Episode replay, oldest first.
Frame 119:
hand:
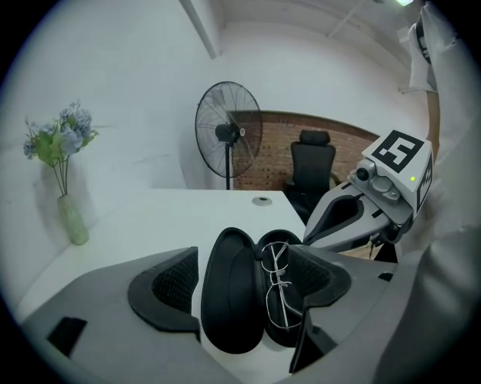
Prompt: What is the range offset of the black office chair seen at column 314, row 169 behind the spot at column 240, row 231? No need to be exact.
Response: by 924 mm

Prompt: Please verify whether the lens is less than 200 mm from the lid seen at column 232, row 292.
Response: yes

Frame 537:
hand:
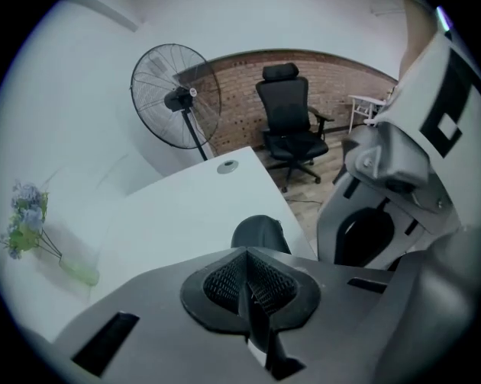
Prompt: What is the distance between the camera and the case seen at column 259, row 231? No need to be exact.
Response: Approximately 137 mm.

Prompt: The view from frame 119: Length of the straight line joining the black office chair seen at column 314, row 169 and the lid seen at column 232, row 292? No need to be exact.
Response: Around 1335 mm.

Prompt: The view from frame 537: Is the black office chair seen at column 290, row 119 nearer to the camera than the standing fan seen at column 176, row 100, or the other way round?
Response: The closer one is the standing fan.

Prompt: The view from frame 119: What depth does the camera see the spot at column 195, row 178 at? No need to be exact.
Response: The camera is 946 mm from the spot at column 195, row 178.

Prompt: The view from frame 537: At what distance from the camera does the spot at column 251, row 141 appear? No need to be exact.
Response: 1726 mm.

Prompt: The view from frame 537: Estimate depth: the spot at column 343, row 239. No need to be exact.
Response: Looks like 73 mm.

